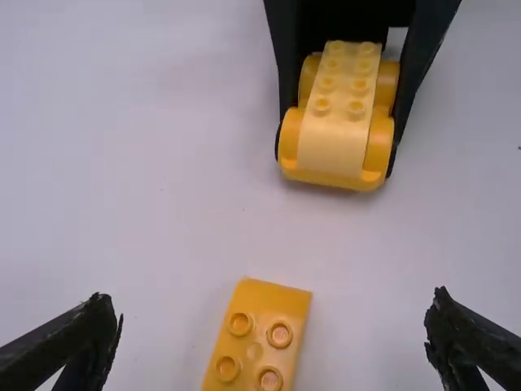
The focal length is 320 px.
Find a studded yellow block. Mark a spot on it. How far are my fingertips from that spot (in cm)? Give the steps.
Where the fingertips would meet: pixel (269, 314), depth ≈ 9.5 cm
Studded yellow block: pixel (256, 353), depth ≈ 11.7 cm
Forward = object depth − fingertip depth = 11.7 − 9.5 = 2.2 cm
Right of the fingertips ≈ -0.5 cm
Down from the fingertips ≈ 2.3 cm
Straight-line distance = √(forward² + right² + down²) = √(2.2² + (-0.5)² + 2.3²) = 3.2 cm
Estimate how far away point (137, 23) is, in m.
0.306
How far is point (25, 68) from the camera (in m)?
0.287
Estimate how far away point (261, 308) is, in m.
0.126
